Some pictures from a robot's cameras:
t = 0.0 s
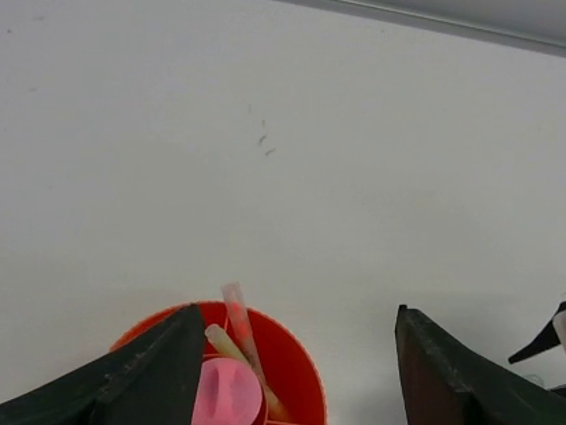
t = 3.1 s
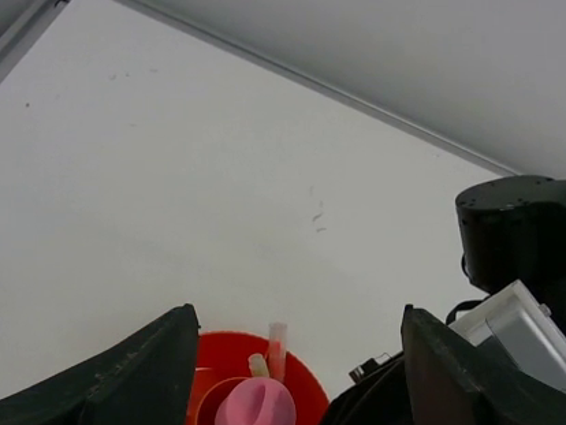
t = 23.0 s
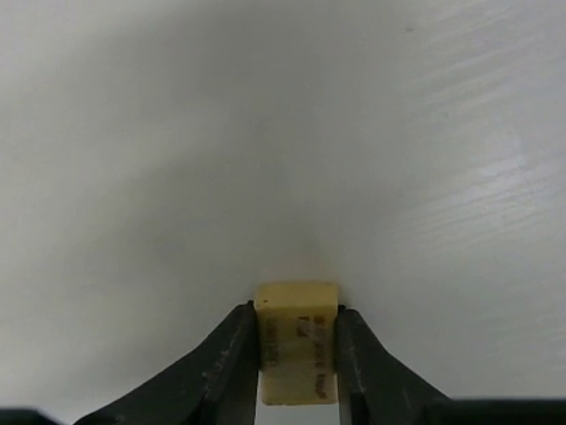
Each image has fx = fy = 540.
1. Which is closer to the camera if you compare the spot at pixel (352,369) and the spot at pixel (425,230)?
The closer one is the spot at pixel (352,369).
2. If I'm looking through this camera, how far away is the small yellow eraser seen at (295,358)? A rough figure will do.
14 cm, roughly.
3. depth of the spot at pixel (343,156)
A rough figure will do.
Roughly 13 cm.
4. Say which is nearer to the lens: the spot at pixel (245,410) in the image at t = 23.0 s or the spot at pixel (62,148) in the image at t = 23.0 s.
The spot at pixel (245,410) in the image at t = 23.0 s, I think.
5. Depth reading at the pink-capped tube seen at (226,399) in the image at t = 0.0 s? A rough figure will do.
About 27 cm.
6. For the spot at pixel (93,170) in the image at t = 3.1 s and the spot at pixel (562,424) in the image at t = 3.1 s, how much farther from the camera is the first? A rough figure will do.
by 47 cm
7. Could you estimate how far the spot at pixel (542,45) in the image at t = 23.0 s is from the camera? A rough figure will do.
I'd say 12 cm.
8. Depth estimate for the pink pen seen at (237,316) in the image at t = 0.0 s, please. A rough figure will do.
Roughly 35 cm.
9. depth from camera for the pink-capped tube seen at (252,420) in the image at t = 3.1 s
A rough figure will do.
Roughly 29 cm from the viewpoint.
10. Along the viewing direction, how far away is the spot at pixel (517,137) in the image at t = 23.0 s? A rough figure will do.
13 cm, roughly.
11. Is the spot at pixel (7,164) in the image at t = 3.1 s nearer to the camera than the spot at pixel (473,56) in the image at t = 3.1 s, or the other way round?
The spot at pixel (7,164) in the image at t = 3.1 s is the nearer one.
